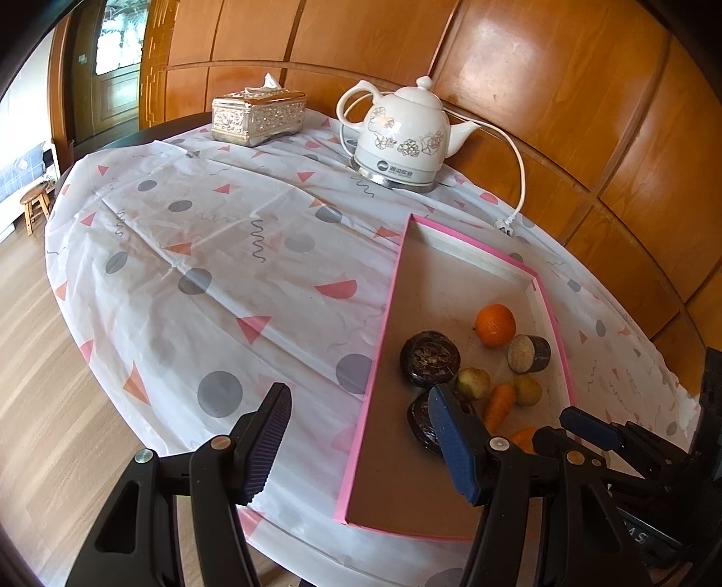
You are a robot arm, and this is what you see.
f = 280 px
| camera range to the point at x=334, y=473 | 14.6cm |
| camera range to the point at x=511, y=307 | 28.6cm |
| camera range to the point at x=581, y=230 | 40.4cm |
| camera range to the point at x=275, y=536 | 12.5cm |
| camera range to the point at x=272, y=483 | 13.6cm |
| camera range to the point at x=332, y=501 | 13.6cm |
